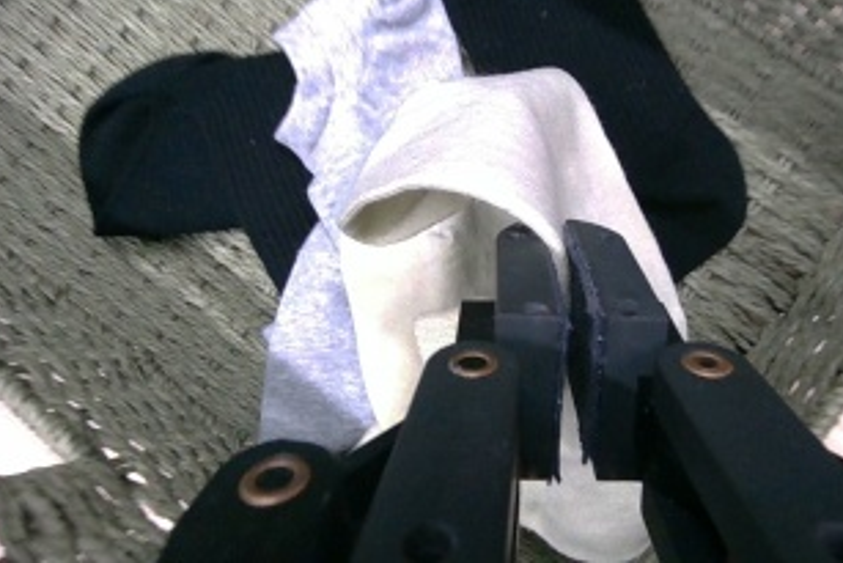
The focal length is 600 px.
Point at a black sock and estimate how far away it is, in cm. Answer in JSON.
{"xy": [188, 171], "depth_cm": 22.9}
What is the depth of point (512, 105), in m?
0.153
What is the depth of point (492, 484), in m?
0.055
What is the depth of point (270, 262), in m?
0.224
